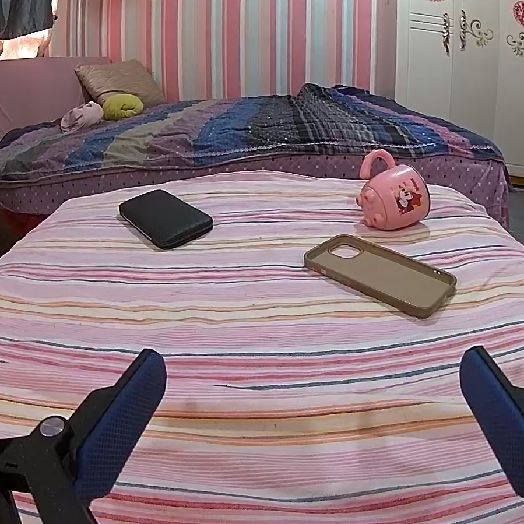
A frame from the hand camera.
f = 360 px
Measured in 3D, the distance from the pink mug at (393, 200) to the striped sheet at (312, 481) is thirty-three centimetres.
The pink mug is roughly eight centimetres across.
